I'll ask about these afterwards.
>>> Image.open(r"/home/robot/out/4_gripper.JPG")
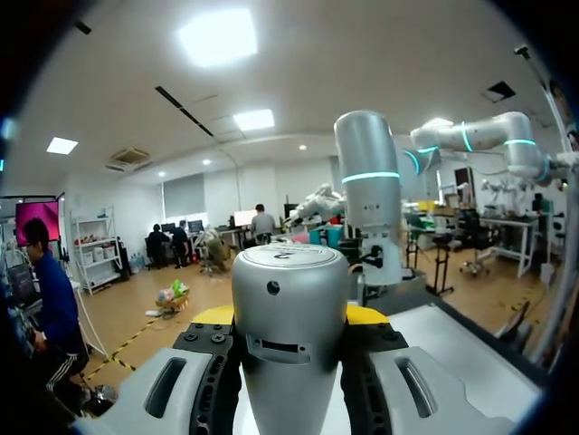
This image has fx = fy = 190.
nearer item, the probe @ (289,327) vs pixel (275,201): the probe @ (289,327)
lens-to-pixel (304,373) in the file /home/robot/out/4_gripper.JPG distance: 6.4 centimetres
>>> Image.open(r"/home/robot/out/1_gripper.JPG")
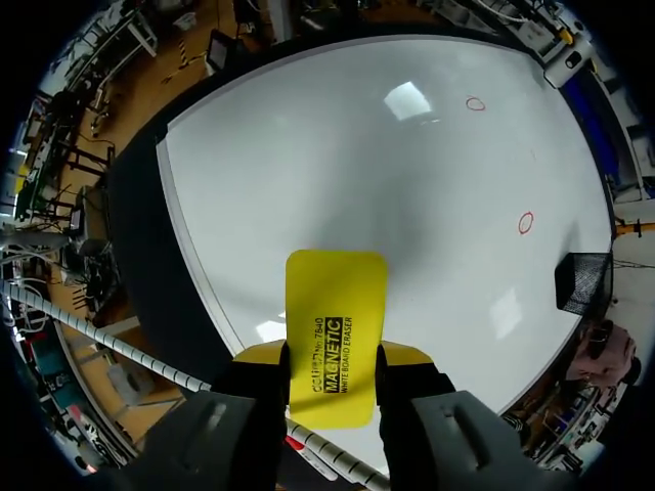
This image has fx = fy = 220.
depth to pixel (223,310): 17.9 centimetres
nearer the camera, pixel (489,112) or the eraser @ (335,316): the eraser @ (335,316)
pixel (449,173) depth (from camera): 18.2 centimetres
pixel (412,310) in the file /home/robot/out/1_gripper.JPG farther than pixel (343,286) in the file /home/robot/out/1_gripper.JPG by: 8.9 centimetres
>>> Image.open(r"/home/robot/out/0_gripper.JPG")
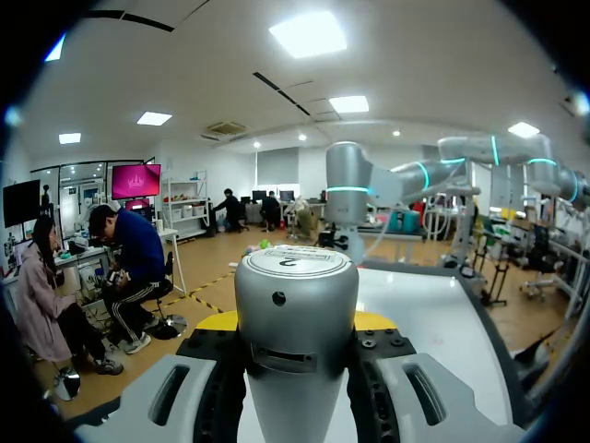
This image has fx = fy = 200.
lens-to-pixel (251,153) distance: 577.0 centimetres
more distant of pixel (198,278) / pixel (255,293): pixel (198,278)
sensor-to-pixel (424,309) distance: 42.3 centimetres
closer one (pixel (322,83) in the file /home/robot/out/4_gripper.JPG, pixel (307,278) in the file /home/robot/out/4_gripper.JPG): pixel (307,278) in the file /home/robot/out/4_gripper.JPG
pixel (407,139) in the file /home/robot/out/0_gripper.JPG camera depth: 400.6 centimetres
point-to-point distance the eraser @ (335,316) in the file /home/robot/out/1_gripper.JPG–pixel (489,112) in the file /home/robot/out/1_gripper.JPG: 31.0 centimetres
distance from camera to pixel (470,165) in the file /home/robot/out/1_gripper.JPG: 18.3 centimetres
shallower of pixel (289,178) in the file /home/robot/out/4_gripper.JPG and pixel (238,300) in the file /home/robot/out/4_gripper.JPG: pixel (238,300) in the file /home/robot/out/4_gripper.JPG
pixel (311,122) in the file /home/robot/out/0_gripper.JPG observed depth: 379.3 centimetres
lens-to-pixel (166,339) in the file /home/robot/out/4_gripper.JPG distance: 132.4 centimetres
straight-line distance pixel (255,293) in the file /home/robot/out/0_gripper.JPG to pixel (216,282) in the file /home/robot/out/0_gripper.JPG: 246.3 centimetres
